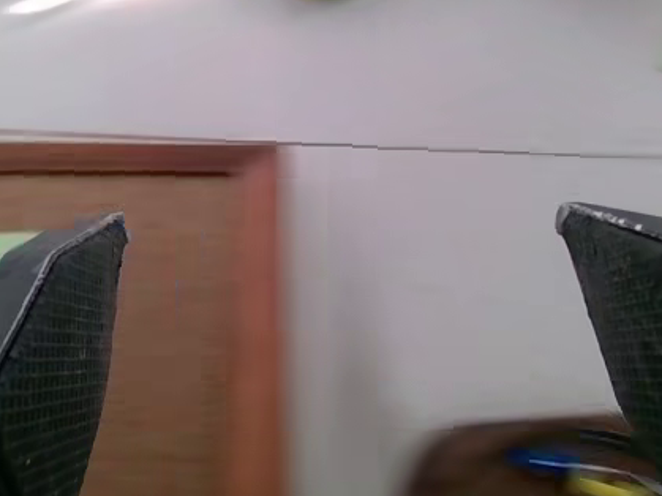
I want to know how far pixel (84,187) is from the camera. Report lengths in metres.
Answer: 0.223 metres
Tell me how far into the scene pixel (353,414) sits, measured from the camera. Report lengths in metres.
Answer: 0.178 metres
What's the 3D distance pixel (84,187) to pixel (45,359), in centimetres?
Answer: 17.0 centimetres
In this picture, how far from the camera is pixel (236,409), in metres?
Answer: 0.166 metres
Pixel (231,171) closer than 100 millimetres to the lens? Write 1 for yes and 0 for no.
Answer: 0
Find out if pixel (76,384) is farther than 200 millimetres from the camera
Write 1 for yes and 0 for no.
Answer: 0
